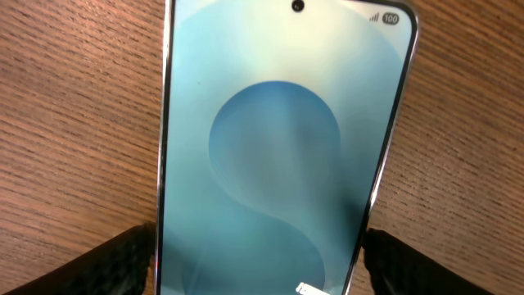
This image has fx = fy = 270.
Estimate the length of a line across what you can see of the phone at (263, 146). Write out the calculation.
True size ~ 7.5 cm
Edges: (161, 143), (387, 151)
Size in pixels = sqrt((387 - 161)**2 + (151 - 143)**2) = 226 px
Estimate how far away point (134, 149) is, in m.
0.088
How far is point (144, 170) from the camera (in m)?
0.090
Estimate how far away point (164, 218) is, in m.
0.091
